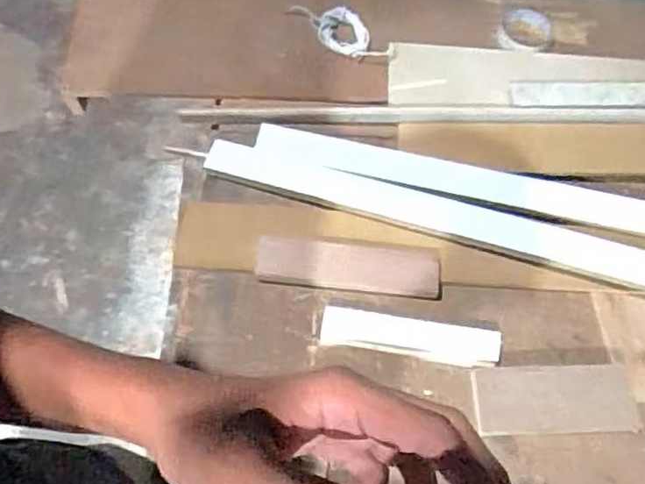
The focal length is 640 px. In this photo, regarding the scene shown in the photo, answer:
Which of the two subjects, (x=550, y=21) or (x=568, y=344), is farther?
(x=550, y=21)

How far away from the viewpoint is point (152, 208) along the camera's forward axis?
1.719m

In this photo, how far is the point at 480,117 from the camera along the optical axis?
0.843m

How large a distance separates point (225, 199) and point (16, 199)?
113.1 cm

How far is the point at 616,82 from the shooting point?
0.852 m

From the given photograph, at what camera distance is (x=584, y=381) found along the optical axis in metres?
0.677

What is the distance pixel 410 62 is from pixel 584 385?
484mm

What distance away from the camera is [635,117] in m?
0.817

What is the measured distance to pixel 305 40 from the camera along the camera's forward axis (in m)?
0.926

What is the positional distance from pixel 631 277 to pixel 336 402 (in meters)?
0.594

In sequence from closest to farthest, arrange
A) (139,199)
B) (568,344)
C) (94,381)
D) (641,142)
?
(94,381), (568,344), (641,142), (139,199)

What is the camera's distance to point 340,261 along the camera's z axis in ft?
2.541

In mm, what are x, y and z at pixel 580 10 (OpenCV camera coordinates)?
(396, -355, 955)

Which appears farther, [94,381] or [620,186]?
[620,186]

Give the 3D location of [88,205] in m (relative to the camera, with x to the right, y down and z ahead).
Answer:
(-0.598, -0.094, 1.730)

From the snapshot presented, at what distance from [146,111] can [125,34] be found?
2.760 ft

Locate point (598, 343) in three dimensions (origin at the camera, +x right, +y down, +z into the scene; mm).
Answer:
(326, 120, 731)

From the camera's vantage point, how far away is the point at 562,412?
2.209ft

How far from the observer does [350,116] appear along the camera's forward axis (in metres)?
0.850

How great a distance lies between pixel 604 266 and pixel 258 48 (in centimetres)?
56.0

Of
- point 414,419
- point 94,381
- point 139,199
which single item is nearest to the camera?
point 414,419

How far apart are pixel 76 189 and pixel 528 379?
1.397 metres
